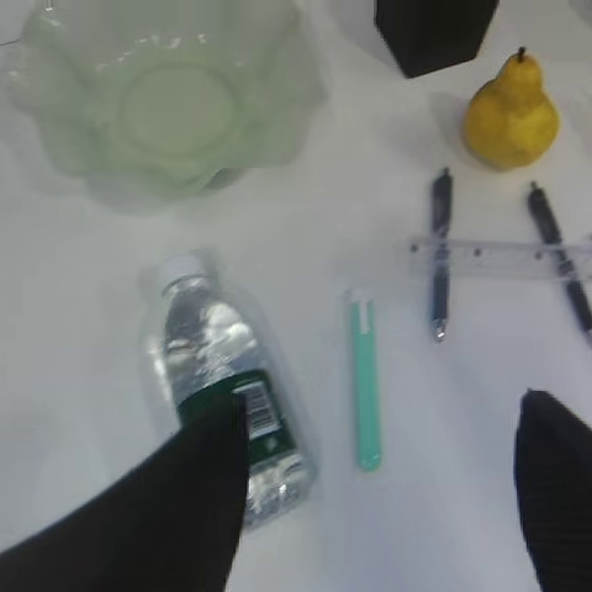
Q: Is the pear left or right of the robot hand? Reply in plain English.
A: Confirmed: right.
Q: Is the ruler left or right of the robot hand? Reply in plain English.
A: Confirmed: right.
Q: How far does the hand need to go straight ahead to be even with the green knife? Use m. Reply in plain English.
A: I'd say 0.27 metres.
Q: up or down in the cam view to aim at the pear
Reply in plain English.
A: Move up in the image.
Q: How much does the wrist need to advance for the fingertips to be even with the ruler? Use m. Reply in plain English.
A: About 0.35 metres along the axis.
